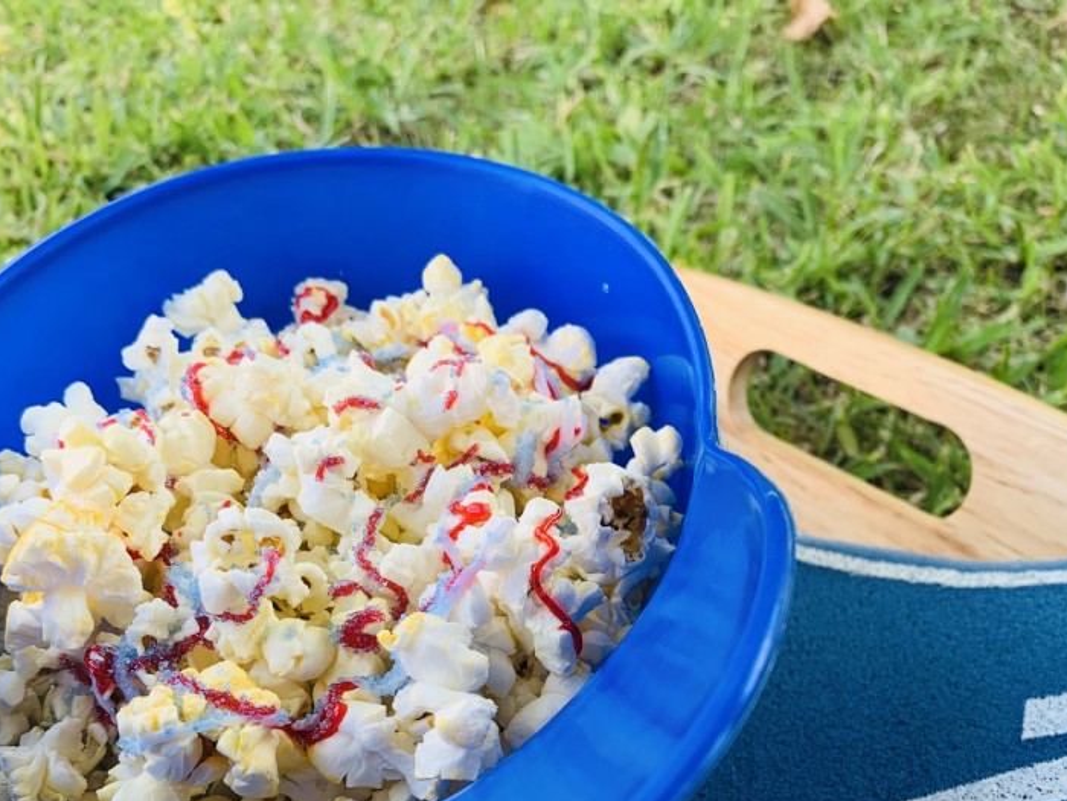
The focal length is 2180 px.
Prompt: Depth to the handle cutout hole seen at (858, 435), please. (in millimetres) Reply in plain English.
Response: I'd say 702 mm.

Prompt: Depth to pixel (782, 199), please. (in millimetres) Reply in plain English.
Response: I'd say 780 mm.

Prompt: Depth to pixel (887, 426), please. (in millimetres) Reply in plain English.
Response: I'd say 701 mm.

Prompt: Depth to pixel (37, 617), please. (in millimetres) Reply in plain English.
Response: I'd say 465 mm.

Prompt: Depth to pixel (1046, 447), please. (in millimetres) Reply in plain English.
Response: I'd say 603 mm.

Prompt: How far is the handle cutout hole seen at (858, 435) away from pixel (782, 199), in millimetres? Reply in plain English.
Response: It comes to 121 mm.

